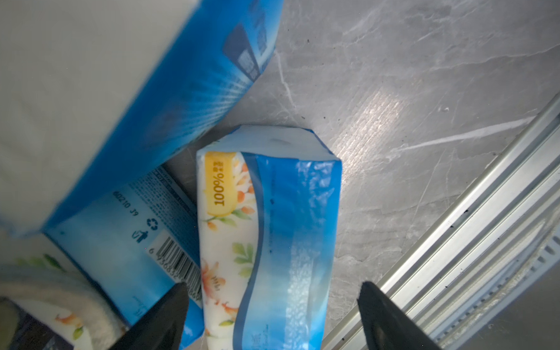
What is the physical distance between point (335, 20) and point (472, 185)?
0.588ft

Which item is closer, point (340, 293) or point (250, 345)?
point (250, 345)

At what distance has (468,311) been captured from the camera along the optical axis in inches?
9.34

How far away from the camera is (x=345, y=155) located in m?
0.18

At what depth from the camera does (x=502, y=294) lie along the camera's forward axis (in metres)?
0.23

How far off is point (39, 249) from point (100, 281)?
0.094 feet

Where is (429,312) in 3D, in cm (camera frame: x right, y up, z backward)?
(16.6, -14.4, -23.7)

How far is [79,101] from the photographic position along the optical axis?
37 millimetres

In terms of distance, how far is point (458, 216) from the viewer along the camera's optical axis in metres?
0.20

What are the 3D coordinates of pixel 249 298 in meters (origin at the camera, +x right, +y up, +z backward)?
(-0.015, -0.059, -0.107)

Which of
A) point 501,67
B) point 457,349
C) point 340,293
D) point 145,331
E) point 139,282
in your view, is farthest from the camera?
point 457,349

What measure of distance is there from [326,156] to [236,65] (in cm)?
4.9

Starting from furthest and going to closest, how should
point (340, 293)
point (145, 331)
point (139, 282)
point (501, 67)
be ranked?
point (340, 293) → point (501, 67) → point (139, 282) → point (145, 331)

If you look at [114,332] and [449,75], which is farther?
[449,75]

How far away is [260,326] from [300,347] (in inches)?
1.06

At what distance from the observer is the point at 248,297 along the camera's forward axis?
0.11m

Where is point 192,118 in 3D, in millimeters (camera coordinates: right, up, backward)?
(-29, 18, -70)

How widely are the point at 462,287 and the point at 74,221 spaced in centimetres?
33.0

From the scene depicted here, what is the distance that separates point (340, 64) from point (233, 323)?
173mm

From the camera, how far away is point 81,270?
0.329 feet

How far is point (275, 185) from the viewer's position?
89 mm

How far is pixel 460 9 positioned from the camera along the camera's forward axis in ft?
0.49

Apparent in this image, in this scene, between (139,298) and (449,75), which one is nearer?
(139,298)
